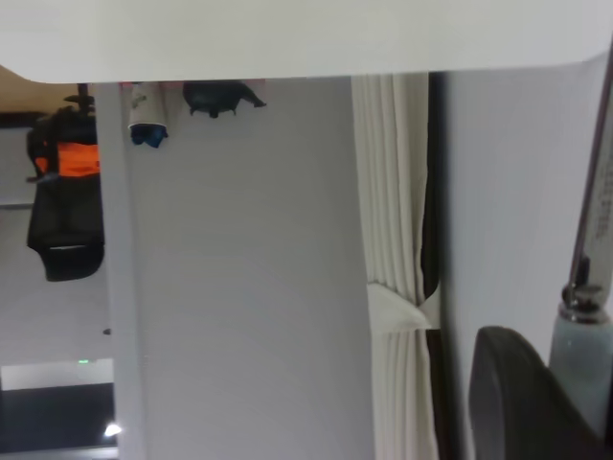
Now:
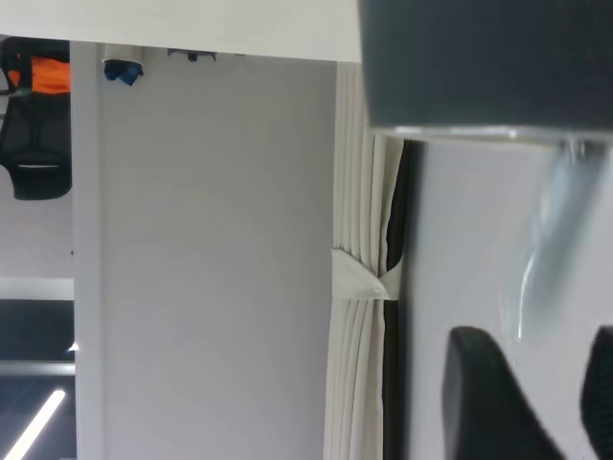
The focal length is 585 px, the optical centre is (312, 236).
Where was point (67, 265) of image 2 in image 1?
[101, 344]
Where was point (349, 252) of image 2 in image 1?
[384, 284]
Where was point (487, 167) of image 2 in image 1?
[516, 172]
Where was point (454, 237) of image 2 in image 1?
[491, 250]
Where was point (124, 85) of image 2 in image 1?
[150, 148]
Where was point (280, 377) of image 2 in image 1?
[326, 425]
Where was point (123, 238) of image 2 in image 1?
[158, 296]
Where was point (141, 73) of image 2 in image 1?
[165, 135]
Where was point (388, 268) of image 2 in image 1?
[426, 296]
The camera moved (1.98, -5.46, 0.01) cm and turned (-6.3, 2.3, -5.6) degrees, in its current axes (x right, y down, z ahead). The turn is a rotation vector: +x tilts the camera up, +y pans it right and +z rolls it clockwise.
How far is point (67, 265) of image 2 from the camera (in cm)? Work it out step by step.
Same point in image 1: (101, 344)
Lens distortion: small
With the camera's turn undone = (101, 344) rotated by (6.3, -2.3, 5.6) degrees = (70, 258)
Disparity in y = 258 - 265 = -7 px, too small to triangulate
Depth: about 388.2 cm
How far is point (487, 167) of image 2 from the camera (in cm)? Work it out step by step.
Same point in image 1: (516, 172)
Lens distortion: small
With the camera's turn undone = (516, 172) rotated by (6.3, -2.3, 5.6) degrees = (502, 127)
Disparity in y = 127 - 167 = -40 px
Pixels from centre = 127 - 236 = -109 px
Depth = (focal length * move down - pixels from centre * move ahead) / disparity = (585 * (-5.46) - (-109) * 0.01) / (-40) = (-3194.1 - (-1.09)) / (-40) = -3193.01 / (-40) = 79.8 cm
